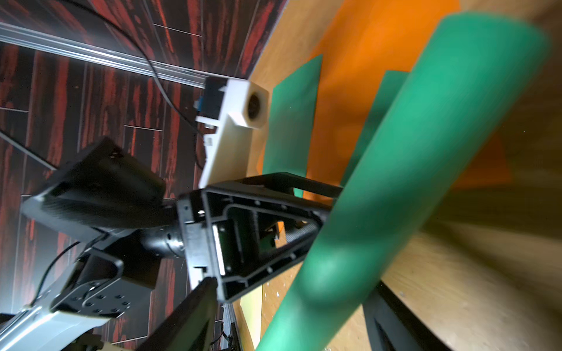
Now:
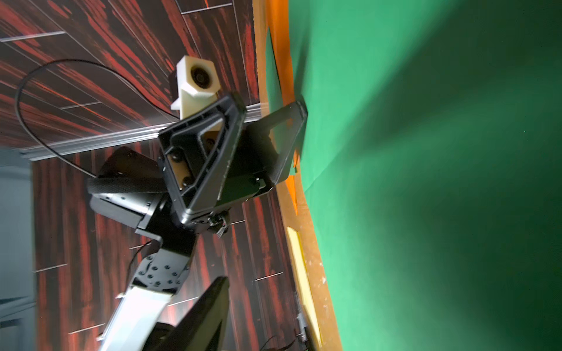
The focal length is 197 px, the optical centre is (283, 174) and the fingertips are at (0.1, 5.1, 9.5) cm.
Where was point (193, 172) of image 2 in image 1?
[241, 255]
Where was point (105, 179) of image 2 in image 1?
[73, 201]
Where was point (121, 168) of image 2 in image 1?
[100, 176]
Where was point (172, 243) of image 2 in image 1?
[133, 269]
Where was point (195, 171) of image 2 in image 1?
[244, 255]
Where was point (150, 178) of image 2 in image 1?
[144, 205]
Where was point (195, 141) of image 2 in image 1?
[249, 214]
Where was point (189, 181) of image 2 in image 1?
[235, 266]
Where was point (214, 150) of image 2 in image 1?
[289, 254]
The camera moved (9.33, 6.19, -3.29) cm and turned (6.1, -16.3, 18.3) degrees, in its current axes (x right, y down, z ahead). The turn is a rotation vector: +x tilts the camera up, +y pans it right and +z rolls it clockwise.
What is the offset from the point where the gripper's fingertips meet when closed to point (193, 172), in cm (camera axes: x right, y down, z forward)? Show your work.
Same point in image 1: (241, 255)
Lens distortion: small
Without the rotation = (241, 255) rotated by (-6.1, 16.3, -18.3) degrees = (328, 281)
Disparity in x = 328 − 193 = 135 px
Pixels from centre = 328 − 283 = 45 px
Depth = (focal length × move right − pixels from centre × move ahead) ÷ disparity = (197 × 9.33 − 45 × (-3.29)) ÷ 135 = (1838.01 − (-148.05)) ÷ 135 = 1986.06 ÷ 135 = 14.7 cm
Right of the camera = (x − centre x) × depth ÷ focal length = (193 − 283) × 14.7 ÷ 197 = -6.7 cm
Down from the camera = (y − centre y) × depth ÷ focal length = (172 − 174) × 14.7 ÷ 197 = -0.1 cm
From the fingertips = (right, down, depth) − fingertips = (-6.7, -0.1, 14.7) − (0.1, 5.1, 9.5) = (-6.8, -5.2, 5.2) cm
Between the fingers? no
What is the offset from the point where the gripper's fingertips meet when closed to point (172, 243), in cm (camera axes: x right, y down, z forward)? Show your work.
Same point in image 1: (133, 269)
Lens distortion: small
Without the rotation = (133, 269) rotated by (-6.1, 16.3, -18.3) degrees = (236, 313)
Disparity in y = 313 − 243 = 70 px
Pixels from centre = 313 − 174 = 139 px
Depth = (focal length × move down − pixels from centre × move ahead) ÷ disparity = (197 × 6.19 − 139 × (-3.29)) ÷ 70 = (1219.43 − (-457.31)) ÷ 70 = 1676.74 ÷ 70 = 24.0 cm
Right of the camera ≈ -13.6 cm
Down from the camera ≈ 7.9 cm
From the fingertips = (right, down, depth) − fingertips = (-13.6, 7.9, 24.0) − (0.1, 5.1, 9.5) = (-13.7, 2.8, 14.5) cm
Between the fingers? no
